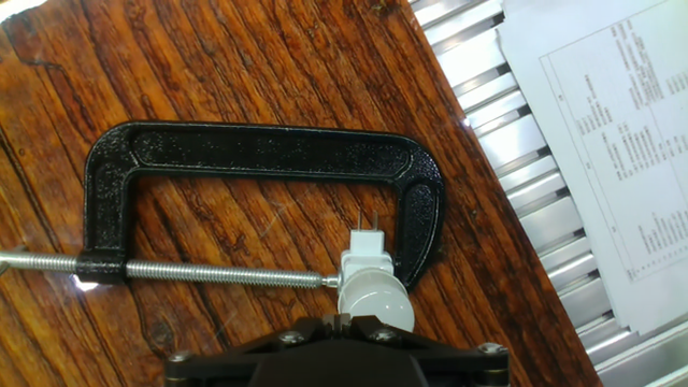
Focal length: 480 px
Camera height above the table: 0.411 m
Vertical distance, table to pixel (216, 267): 0.017 m
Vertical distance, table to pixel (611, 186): 0.000 m
